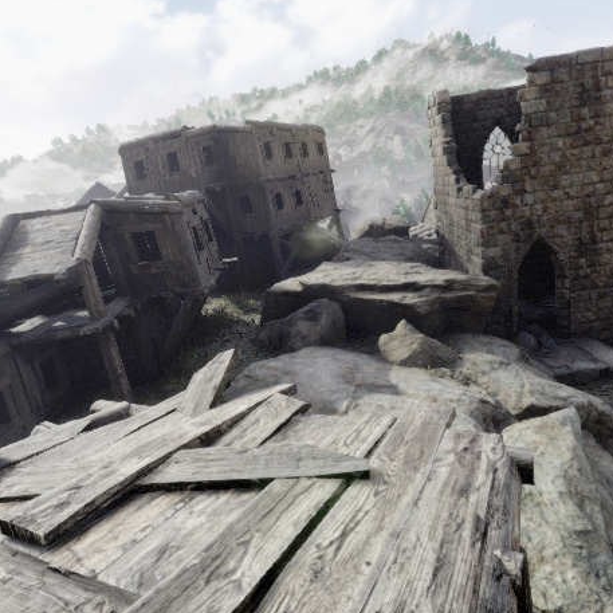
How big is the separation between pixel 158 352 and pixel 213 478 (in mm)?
12644

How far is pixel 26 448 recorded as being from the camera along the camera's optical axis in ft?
14.3

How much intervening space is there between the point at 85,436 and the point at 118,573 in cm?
243

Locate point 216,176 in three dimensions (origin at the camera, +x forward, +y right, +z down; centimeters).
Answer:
(2279, -474, -693)

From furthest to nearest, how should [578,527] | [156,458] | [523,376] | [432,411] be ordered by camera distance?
[523,376] → [578,527] → [432,411] → [156,458]

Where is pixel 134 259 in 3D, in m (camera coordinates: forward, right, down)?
(13.51, -5.32, -1.48)

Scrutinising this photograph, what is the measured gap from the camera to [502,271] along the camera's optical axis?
15.1 meters

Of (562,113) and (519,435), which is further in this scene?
(562,113)

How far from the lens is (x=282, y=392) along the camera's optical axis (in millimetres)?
5380

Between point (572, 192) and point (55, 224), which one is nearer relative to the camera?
point (55, 224)

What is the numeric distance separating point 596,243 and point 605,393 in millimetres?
5355

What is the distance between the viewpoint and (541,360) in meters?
14.8

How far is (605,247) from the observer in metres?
14.7

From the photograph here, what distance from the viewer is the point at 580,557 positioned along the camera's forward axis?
5594 mm

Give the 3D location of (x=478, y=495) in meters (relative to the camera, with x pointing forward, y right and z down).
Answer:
(2.98, 1.20, 1.31)

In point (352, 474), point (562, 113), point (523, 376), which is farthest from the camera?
point (562, 113)

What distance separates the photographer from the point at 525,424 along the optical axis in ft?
28.8

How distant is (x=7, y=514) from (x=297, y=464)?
2.01 meters

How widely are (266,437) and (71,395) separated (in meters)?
12.2

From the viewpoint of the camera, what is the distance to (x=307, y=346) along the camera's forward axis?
1343 centimetres

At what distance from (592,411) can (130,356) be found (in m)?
13.2

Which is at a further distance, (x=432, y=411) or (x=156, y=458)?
(x=432, y=411)

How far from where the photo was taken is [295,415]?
15.3 ft
